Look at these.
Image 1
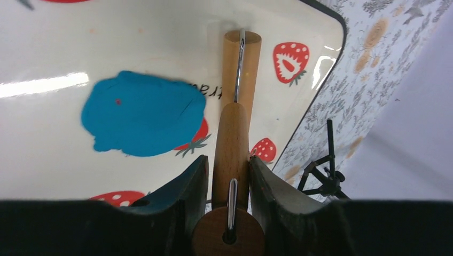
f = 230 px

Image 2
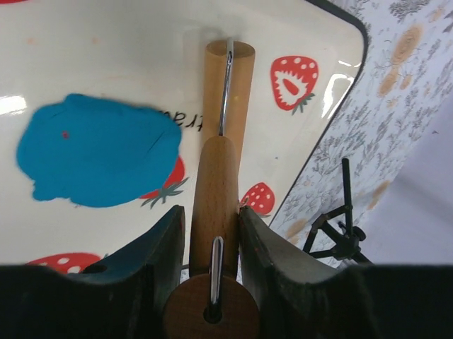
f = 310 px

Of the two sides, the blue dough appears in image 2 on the left.
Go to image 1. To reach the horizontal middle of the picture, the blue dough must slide right.
